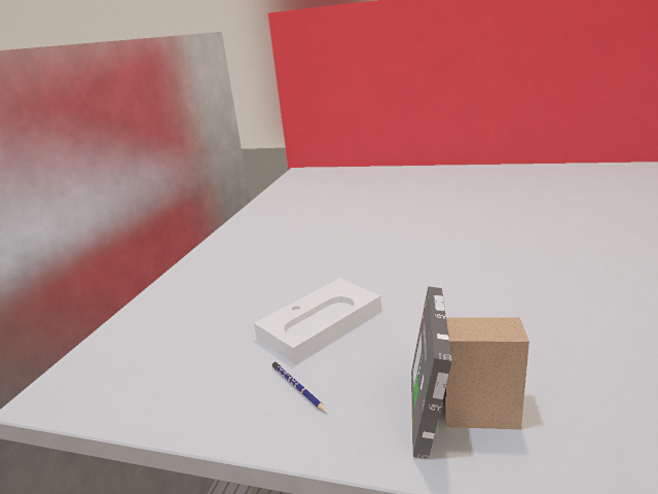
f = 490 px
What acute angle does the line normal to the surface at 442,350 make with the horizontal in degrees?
80
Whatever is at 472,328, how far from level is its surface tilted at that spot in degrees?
0
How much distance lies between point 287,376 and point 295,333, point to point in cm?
7.5
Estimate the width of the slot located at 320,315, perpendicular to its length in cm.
4.3
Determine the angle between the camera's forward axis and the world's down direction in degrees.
66
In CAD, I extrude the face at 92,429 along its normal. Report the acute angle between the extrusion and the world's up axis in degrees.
0
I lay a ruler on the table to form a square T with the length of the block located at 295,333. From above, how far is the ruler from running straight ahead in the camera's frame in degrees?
42
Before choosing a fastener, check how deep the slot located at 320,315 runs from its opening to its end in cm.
1.0
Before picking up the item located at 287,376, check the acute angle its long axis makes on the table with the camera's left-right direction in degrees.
53
